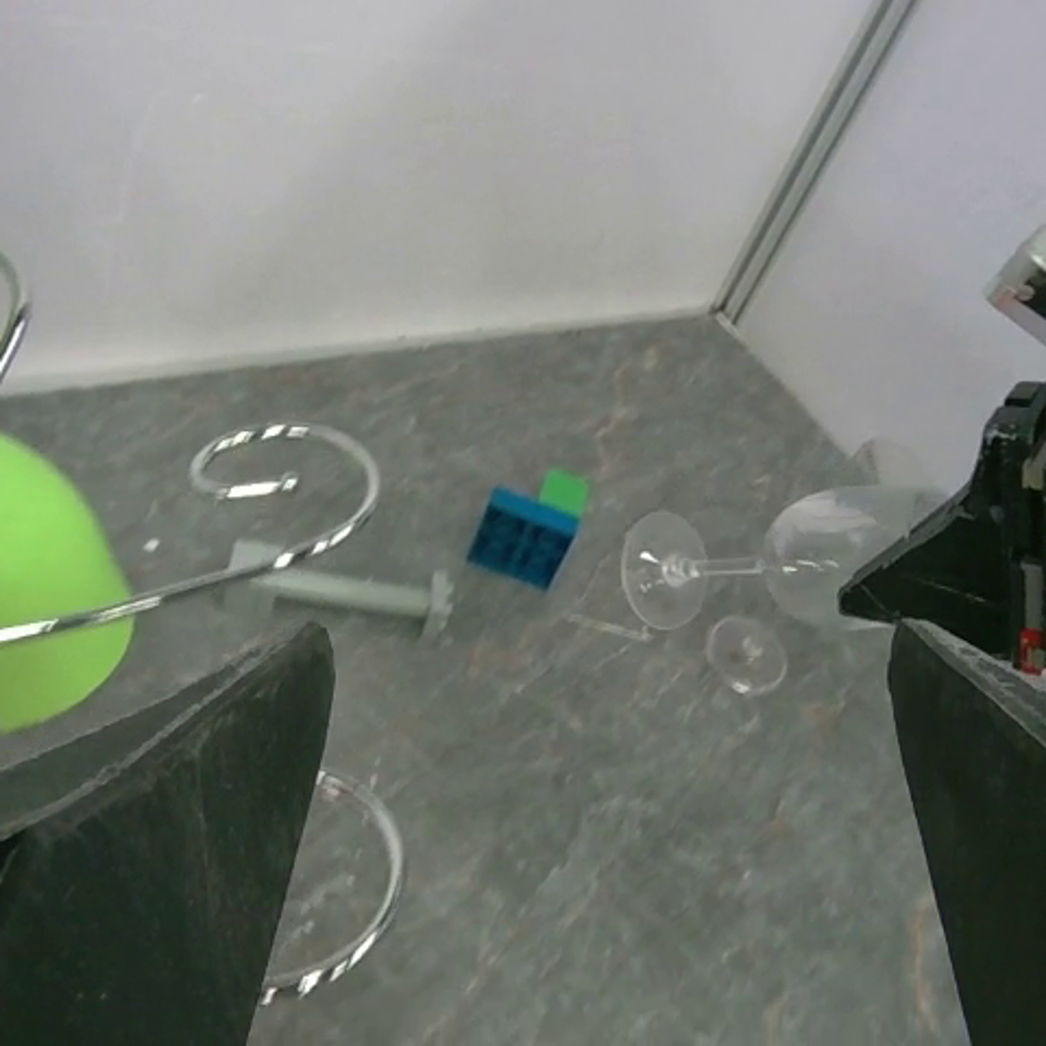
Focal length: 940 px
**Question:** Along the camera's left-right direction, which way would the grey peg have to move to get closer to the blue brick at (521, 539): right or left?
**Answer:** Right.

**Question:** Answer true or false: the blue brick at (521, 539) is to the left of the grey peg.
**Answer:** False.

